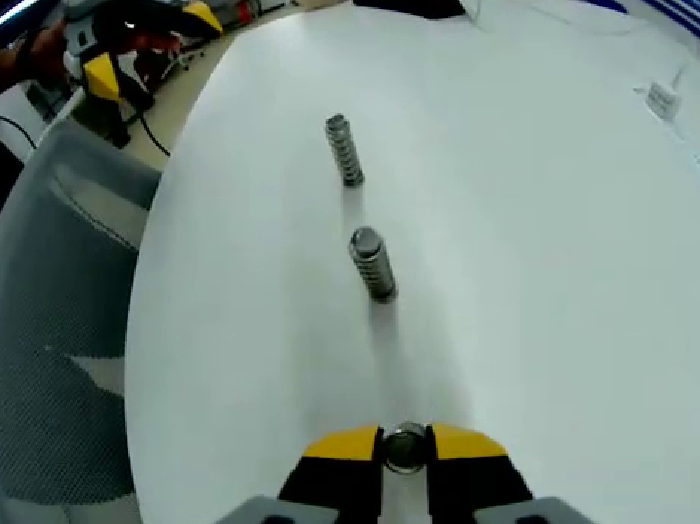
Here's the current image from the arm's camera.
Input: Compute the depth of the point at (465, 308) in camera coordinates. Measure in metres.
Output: 0.162 m.
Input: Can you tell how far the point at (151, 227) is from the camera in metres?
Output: I'd estimate 0.265 m.
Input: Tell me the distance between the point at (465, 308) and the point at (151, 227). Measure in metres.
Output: They're about 0.288 m apart.
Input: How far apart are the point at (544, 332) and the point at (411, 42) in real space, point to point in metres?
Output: It comes to 0.377 m.
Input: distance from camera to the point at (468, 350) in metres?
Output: 0.151 m from the camera.
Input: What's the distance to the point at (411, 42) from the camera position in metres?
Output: 0.329 m.
